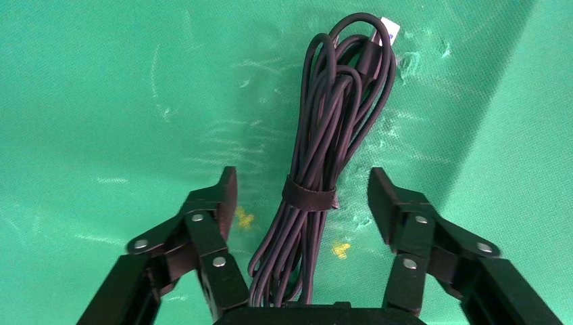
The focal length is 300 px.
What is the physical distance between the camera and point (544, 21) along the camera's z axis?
149 millimetres

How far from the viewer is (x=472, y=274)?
0.321 feet

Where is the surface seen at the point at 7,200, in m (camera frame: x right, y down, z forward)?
(-0.178, 0.022, 0.185)

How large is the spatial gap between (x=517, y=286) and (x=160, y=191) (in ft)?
0.572

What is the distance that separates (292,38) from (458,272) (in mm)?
132

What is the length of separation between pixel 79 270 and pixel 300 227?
0.155 meters

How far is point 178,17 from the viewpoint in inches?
6.17

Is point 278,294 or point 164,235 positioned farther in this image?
point 278,294

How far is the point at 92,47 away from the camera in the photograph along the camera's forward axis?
16.2cm

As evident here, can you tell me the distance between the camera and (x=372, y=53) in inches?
5.70

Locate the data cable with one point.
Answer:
[331, 122]

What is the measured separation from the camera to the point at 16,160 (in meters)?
0.179

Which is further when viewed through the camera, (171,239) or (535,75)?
(535,75)

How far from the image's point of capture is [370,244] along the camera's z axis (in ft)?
0.596

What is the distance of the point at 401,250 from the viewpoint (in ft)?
0.324

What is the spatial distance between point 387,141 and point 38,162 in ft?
0.689

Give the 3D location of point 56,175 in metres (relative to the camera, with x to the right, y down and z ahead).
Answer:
(-0.143, 0.005, 0.180)
